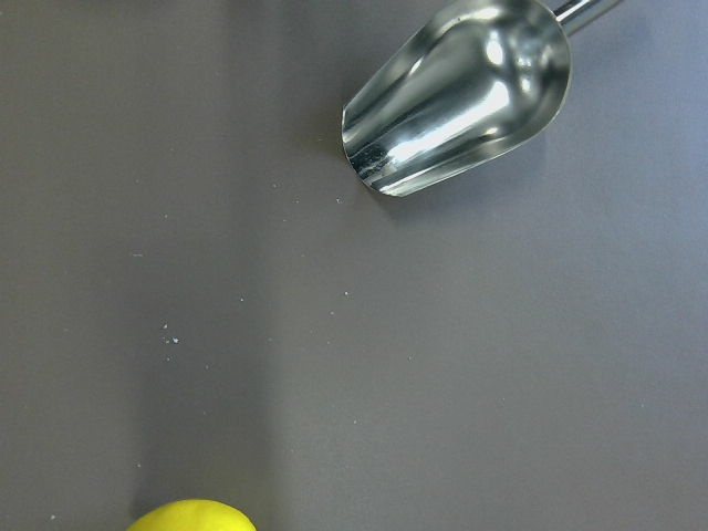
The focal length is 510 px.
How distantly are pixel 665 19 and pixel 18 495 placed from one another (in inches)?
21.67

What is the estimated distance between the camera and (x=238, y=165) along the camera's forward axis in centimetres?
34.6

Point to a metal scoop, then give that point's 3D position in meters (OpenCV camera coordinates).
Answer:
[460, 100], at (0.067, -0.104, 0.325)

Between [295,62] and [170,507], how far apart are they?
0.973 feet

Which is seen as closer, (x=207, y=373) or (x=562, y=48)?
(x=562, y=48)

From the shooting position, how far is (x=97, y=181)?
0.342 m

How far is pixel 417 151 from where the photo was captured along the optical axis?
331 mm

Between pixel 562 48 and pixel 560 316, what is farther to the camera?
pixel 560 316

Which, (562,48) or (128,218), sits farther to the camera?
(128,218)

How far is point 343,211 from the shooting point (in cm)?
34.8

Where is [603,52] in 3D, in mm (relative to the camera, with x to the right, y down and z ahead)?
(173, -148, 357)

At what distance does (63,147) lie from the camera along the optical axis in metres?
0.341

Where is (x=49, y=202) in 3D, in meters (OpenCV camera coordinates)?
(-0.204, -0.041, 0.340)

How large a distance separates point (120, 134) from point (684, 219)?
15.45 inches

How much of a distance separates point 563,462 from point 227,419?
0.762 feet

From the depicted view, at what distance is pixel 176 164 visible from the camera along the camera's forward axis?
34.4 cm

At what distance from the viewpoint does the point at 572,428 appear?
0.353 meters

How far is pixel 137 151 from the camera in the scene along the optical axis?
1.125ft
